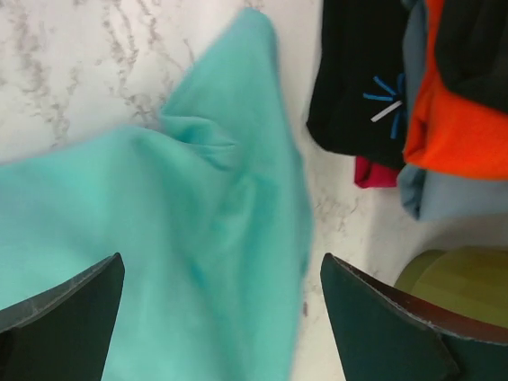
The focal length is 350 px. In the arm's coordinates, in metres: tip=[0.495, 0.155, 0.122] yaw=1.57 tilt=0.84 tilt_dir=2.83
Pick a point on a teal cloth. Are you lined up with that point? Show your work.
Teal cloth: pixel (200, 202)
Spot straight below the gripper: (177, 237)
Gap right in the image ~ 0.016 m
Gap up in the image ~ 0.023 m
Image right, in the arm's axes = (cos(yaw), sin(yaw)) = (cos(1.57), sin(1.57)) = (0.001, 1.000)
Image up, in the arm's axes = (-sin(yaw), cos(yaw)) = (-1.000, 0.001)
Move = gap right * image right + gap up * image up = 0.016 * (0.001, 1.000) + 0.023 * (-1.000, 0.001) = (-0.023, 0.016) m
Goal = tip + move = (0.495, 0.155) + (-0.023, 0.016) = (0.472, 0.171) m
Length of the move = sqrt((-0.023)**2 + 0.016**2) = 0.028 m
Lined up (within 0.02 m)? 0.028 >= 0.02, so no
